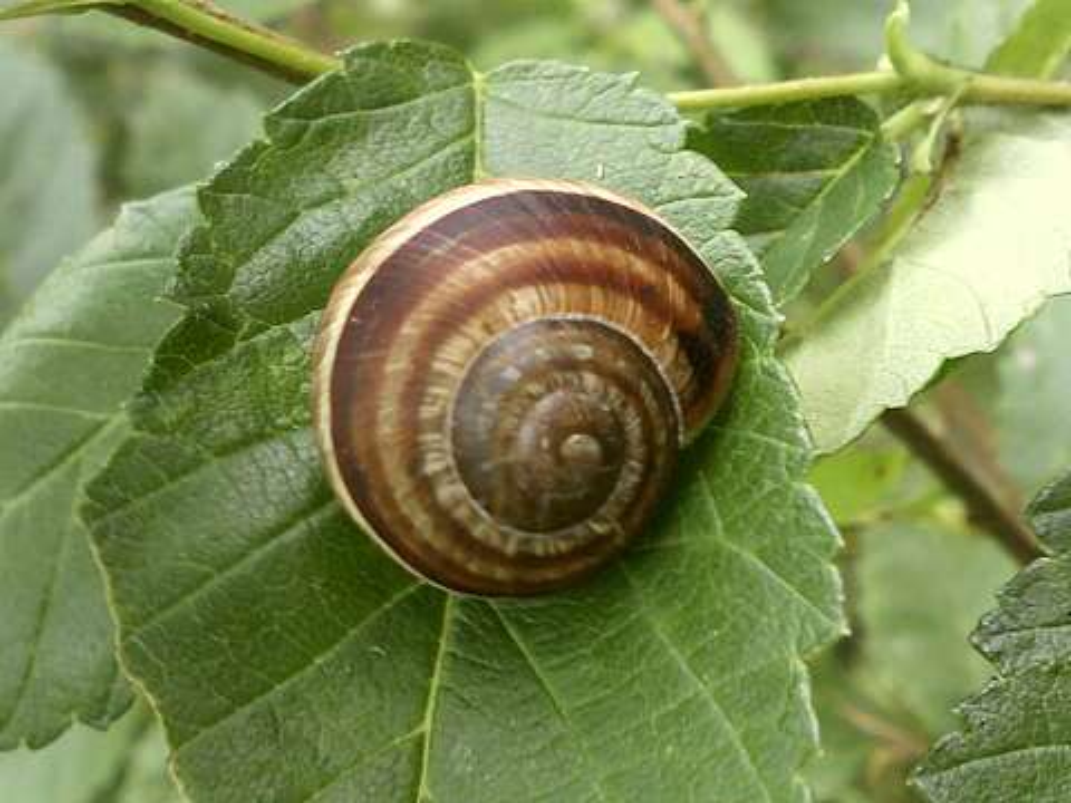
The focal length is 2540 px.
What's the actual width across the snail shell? Looks like 0.9 in.
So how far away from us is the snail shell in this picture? Estimated at 5.6 in.
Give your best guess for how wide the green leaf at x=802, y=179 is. Around 0.5 in across.
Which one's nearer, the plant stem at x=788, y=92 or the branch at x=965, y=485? The plant stem, it seems.
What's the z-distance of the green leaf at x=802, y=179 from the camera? I'd say 6.5 in.
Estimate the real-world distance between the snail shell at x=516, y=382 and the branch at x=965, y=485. My estimate is 2.4 in.
